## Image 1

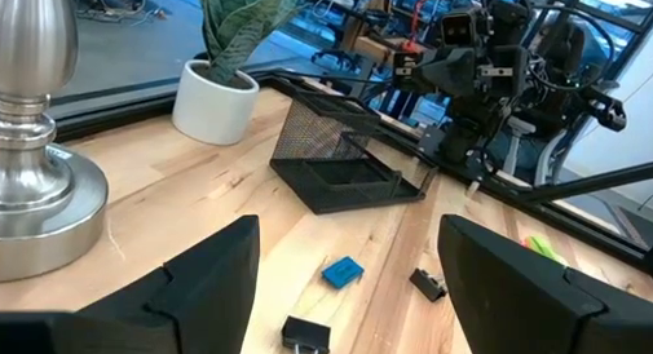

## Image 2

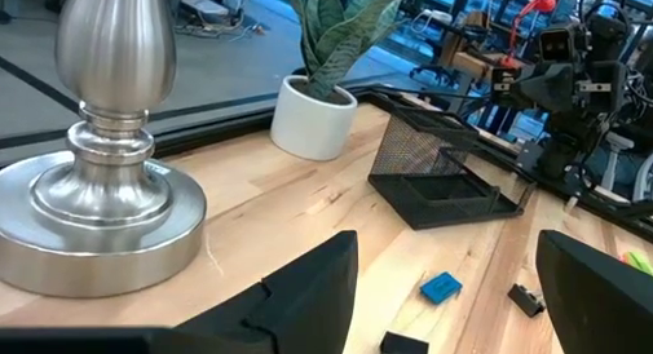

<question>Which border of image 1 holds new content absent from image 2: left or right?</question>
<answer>Right</answer>
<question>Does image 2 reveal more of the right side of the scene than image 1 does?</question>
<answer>No</answer>
